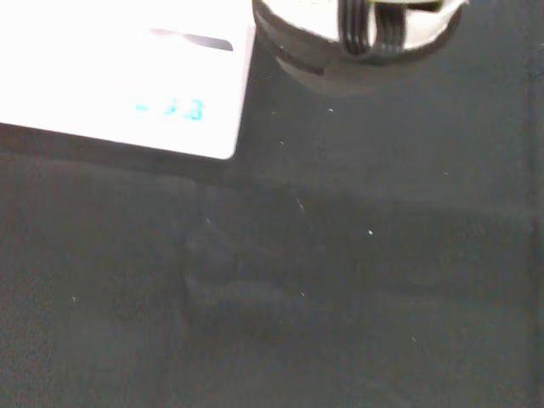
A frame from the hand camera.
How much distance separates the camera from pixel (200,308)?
32.6 cm.

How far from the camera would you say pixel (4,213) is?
33.0 cm.

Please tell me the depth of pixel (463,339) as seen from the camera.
33.4 cm.

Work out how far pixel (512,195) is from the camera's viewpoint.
35.9 cm.

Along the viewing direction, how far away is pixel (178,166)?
34.6 cm.

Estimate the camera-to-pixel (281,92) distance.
36.2 cm.

